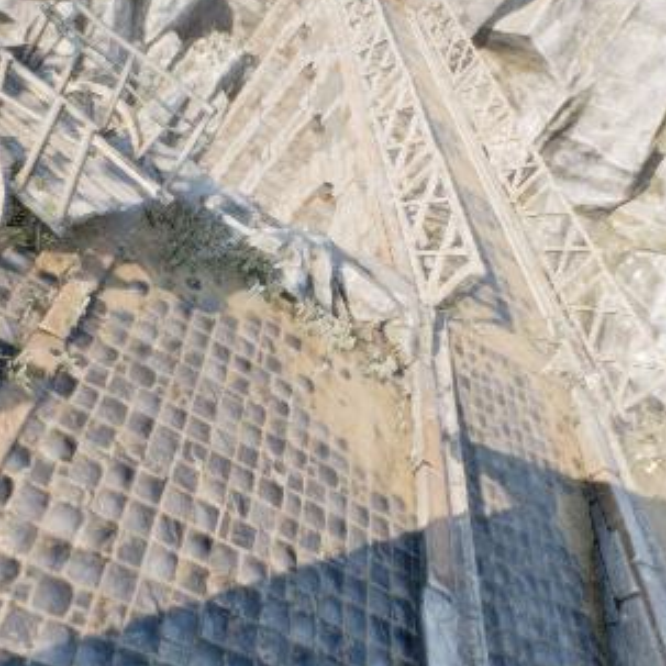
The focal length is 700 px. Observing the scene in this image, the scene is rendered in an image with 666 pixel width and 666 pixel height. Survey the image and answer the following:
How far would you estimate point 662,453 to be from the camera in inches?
474

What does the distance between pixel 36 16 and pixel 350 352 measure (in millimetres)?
18339

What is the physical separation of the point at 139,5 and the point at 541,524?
20.6 metres

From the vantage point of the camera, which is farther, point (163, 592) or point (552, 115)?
point (552, 115)

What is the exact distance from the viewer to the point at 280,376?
732 centimetres

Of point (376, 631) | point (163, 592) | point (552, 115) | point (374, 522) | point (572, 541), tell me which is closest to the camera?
point (163, 592)

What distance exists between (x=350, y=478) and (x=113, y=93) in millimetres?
4287

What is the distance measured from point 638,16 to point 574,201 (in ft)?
24.2

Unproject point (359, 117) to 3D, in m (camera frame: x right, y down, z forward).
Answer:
(0.53, -4.39, 13.76)

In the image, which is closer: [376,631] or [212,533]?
[212,533]

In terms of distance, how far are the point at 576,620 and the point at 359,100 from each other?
10.0 m

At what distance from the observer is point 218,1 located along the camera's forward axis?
2365 centimetres

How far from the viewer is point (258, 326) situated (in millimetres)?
7605

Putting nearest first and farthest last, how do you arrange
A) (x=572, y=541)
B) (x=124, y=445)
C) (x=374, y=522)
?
(x=124, y=445) < (x=374, y=522) < (x=572, y=541)

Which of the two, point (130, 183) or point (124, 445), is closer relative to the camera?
point (124, 445)

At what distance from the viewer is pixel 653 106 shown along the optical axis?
2588 cm

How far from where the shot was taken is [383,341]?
29.6 ft

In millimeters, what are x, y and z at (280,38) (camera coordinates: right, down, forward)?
(-1729, -9715, 22041)

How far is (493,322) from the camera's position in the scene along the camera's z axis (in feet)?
37.2

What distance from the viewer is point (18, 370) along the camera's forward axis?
5223 millimetres

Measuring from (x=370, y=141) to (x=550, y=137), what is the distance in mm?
16065

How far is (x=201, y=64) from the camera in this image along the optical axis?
23308 mm

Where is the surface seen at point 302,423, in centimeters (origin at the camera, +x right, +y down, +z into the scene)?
(-30, 84, 711)
